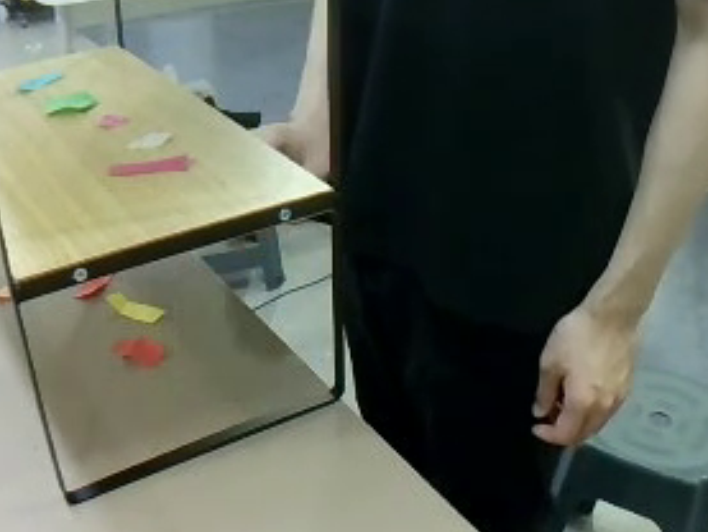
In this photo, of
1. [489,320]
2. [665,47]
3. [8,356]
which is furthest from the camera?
[489,320]

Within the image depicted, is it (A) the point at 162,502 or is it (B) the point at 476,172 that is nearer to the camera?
(A) the point at 162,502

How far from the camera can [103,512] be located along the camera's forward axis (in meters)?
0.55

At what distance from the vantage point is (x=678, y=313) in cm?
233.9

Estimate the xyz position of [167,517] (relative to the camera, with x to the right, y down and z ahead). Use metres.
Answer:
(-0.116, 0.153, 0.543)

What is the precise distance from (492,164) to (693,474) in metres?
0.73

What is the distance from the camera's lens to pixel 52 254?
0.51m

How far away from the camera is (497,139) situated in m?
0.68

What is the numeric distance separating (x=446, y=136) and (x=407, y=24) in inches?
3.66

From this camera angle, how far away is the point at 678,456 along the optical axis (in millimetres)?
1239

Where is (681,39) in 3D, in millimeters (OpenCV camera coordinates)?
(220, -156, 587)

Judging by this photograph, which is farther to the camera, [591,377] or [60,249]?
[591,377]

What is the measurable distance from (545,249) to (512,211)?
4.0cm

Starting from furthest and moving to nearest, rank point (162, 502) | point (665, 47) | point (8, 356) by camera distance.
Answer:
1. point (8, 356)
2. point (665, 47)
3. point (162, 502)

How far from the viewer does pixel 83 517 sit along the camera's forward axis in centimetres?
54.0

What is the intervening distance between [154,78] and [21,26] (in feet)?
15.68

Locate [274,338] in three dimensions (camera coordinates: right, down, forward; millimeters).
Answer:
(-61, 56, 708)

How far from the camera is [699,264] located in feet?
8.45

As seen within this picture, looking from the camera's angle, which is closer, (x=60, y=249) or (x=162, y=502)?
(x=60, y=249)

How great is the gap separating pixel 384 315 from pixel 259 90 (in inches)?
97.93

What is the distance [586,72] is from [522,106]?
0.184 ft

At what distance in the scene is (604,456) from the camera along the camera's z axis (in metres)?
1.25

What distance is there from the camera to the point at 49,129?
0.67 m
